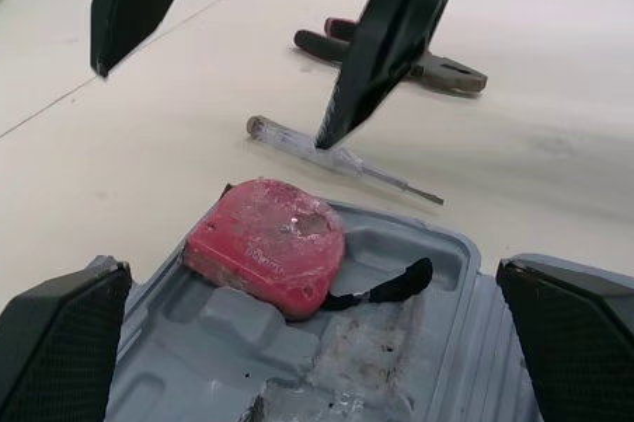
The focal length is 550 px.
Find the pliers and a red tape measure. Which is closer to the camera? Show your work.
Pliers: at (460, 76), depth ≈ 36.3 cm
Red tape measure: at (264, 243), depth ≈ 23.3 cm
Compare the depths: 23.3 < 36.3
Closer: red tape measure
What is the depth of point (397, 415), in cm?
17.8
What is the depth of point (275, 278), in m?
0.217
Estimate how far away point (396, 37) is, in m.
0.148
